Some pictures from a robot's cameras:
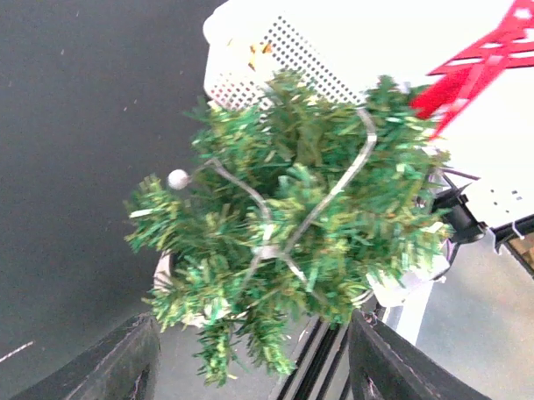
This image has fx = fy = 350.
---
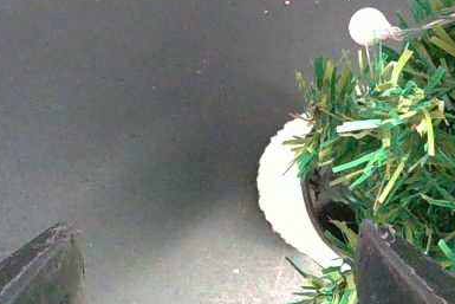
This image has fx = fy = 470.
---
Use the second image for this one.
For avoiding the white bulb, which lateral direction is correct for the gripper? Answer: Left.
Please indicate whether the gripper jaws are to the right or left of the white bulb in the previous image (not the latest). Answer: Right.
